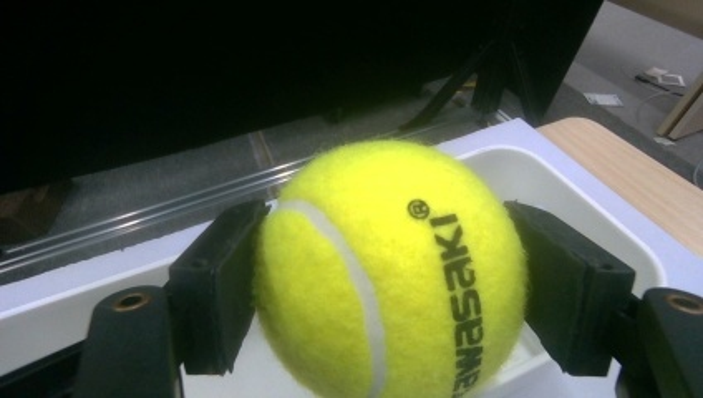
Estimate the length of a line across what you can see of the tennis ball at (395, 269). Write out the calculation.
Actual size ≈ 6.0 cm
Edge pixels: (256, 269), (524, 269)
Apparent size = 524 − 256 = 268 px
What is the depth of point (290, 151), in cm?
134.2
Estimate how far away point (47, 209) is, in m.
1.11
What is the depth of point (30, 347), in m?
0.14
